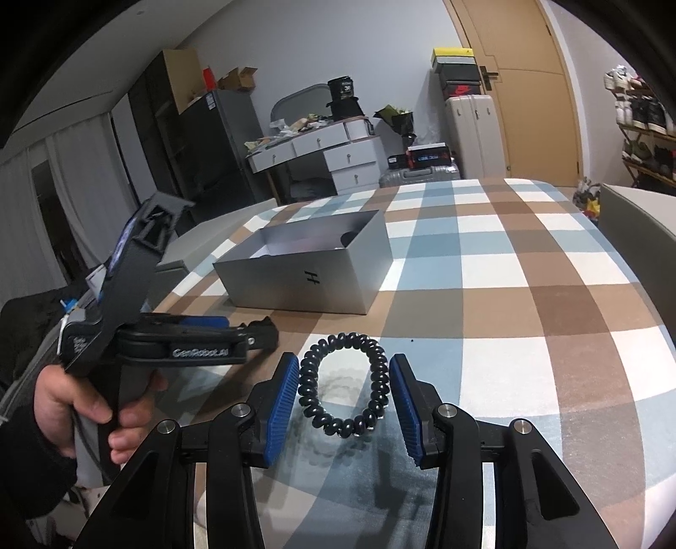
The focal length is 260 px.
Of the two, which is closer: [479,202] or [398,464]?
[398,464]

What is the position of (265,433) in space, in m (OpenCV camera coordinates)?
(-0.024, 0.043, 0.069)

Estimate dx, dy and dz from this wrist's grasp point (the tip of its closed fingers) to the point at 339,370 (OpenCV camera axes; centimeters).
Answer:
(-0.5, 2.0, 5.3)

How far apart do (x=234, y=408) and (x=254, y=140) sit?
94.64 inches

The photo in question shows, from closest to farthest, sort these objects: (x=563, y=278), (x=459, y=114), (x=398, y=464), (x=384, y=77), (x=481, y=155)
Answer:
(x=398, y=464), (x=563, y=278), (x=459, y=114), (x=481, y=155), (x=384, y=77)

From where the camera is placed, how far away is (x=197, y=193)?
2046 mm

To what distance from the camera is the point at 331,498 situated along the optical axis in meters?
0.105

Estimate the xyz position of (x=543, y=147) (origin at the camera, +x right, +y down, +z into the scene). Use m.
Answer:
(1.592, -1.166, 1.388)

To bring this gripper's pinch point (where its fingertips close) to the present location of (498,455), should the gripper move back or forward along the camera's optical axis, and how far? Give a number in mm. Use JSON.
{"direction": "back", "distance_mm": 68}

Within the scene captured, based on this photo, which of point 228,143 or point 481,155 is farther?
point 228,143

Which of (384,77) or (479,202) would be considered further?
(384,77)

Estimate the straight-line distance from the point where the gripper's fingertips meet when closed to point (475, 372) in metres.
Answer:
0.084

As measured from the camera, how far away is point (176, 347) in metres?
0.121

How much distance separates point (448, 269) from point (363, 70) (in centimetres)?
211.0

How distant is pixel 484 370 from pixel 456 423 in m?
0.094

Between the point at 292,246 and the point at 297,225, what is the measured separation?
0.034 meters

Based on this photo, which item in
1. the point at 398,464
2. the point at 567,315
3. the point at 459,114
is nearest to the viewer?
the point at 398,464

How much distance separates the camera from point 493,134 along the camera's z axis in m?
1.151

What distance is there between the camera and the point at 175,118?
1636 mm

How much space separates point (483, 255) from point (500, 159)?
147.6 centimetres

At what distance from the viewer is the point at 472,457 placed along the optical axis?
5.3 centimetres

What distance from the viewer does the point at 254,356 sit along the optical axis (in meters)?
0.220

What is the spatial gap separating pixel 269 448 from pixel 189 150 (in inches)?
99.86

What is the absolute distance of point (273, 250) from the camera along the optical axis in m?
0.357

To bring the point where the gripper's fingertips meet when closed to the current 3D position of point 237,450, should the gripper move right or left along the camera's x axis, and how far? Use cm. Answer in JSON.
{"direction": "left", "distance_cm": 3.1}

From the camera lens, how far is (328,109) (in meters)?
1.684

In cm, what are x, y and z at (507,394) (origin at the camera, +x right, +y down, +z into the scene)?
(9.6, 6.0, 12.4)
